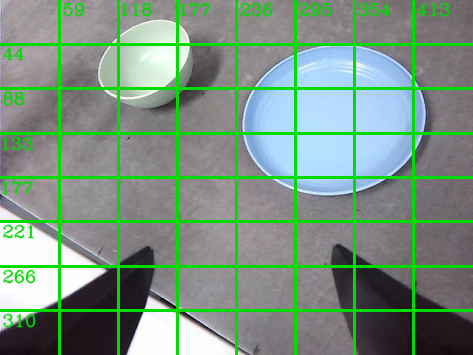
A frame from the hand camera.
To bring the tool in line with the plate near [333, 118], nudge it right.
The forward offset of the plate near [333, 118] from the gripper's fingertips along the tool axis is 0.293 m.
